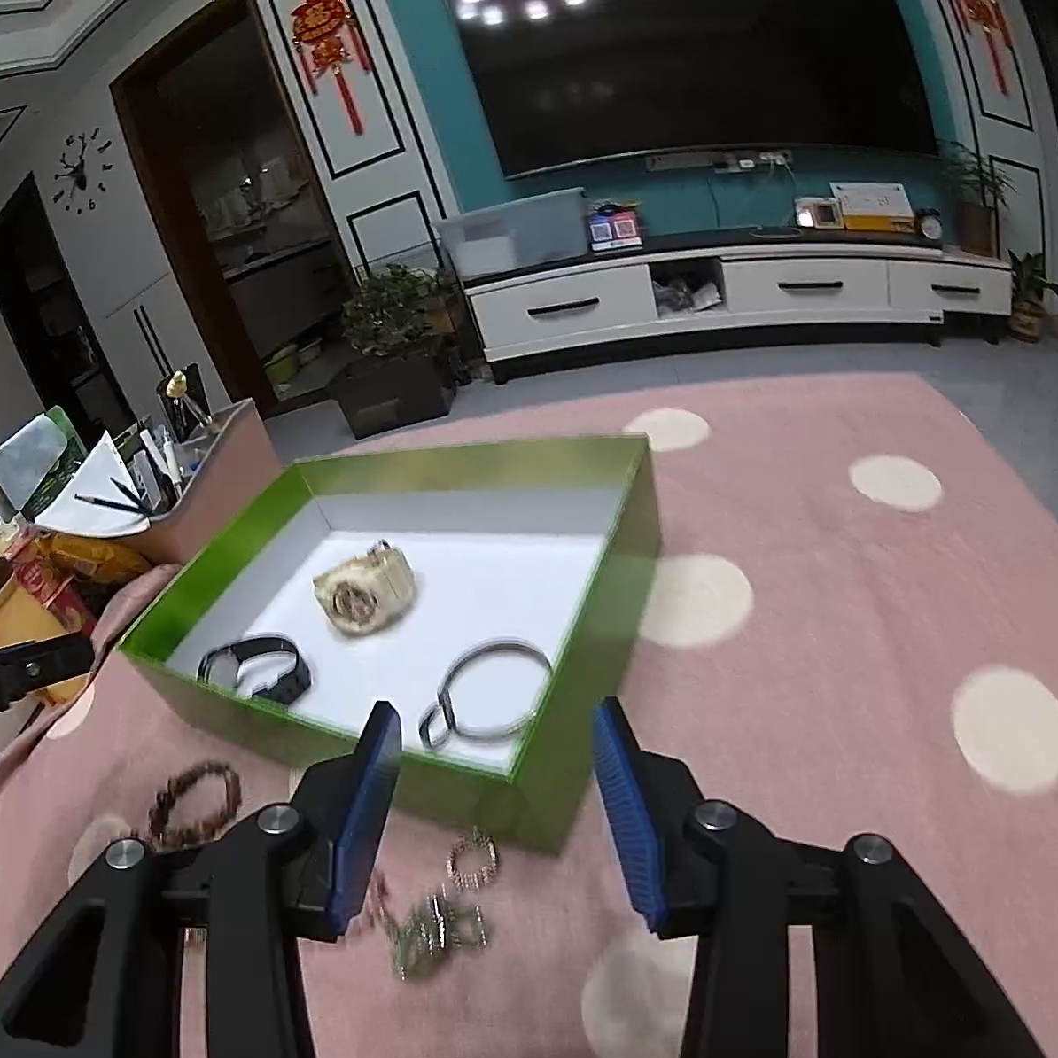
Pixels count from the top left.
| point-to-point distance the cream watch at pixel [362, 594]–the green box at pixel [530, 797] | 19 cm |
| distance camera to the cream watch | 32 cm |
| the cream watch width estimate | 6 cm |
